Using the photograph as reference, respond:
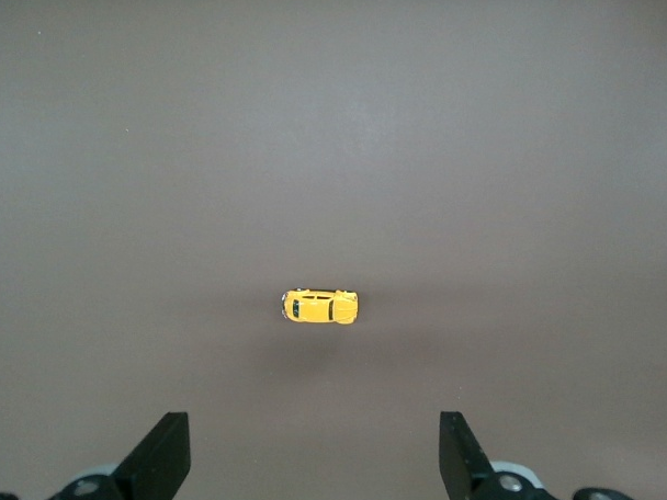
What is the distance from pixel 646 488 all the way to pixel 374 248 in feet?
1.893

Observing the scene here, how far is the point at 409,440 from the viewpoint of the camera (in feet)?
2.148

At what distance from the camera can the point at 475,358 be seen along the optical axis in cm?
63.3

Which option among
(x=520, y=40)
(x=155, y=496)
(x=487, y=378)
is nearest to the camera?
(x=155, y=496)

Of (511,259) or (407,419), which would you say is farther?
(407,419)

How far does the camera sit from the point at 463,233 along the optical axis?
0.608 metres

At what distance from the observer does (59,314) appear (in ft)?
2.132

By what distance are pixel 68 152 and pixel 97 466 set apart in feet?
1.620

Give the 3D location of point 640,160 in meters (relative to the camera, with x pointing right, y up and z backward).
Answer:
(0.430, 0.125, -0.584)

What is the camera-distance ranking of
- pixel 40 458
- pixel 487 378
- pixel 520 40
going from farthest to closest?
pixel 40 458 → pixel 487 378 → pixel 520 40

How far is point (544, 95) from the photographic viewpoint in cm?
57.8

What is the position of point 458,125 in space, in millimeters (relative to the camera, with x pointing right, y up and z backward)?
(173, 172, -588)

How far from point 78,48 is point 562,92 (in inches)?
26.36

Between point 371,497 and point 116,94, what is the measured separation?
718 millimetres

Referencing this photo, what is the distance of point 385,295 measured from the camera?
2.052 feet

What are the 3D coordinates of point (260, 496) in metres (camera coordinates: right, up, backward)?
(-0.118, -0.399, -0.678)

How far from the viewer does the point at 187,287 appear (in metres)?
0.636

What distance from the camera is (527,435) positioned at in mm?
646

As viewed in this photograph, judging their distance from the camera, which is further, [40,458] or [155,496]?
[40,458]

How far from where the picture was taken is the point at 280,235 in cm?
62.0

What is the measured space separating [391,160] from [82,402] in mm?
605

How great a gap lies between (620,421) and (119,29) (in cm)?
93.2

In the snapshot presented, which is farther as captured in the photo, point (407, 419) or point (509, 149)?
point (407, 419)
